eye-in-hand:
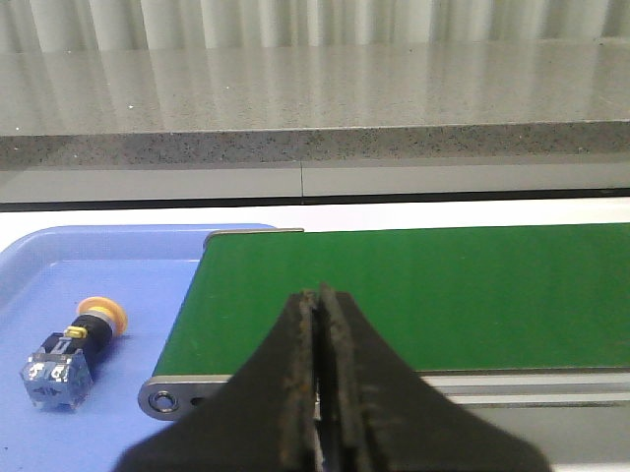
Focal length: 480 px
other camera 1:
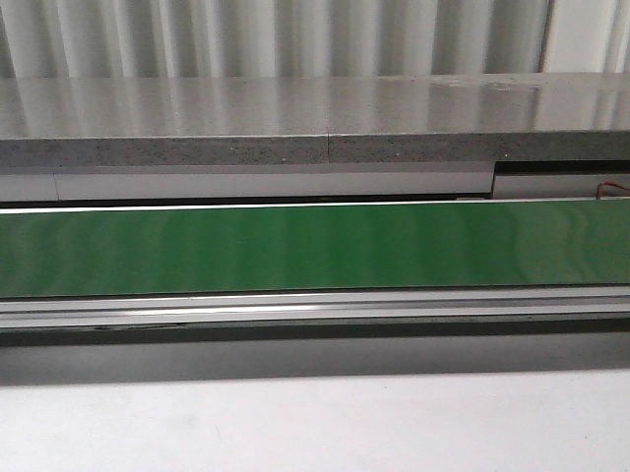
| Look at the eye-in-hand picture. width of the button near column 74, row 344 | 0.04 m |
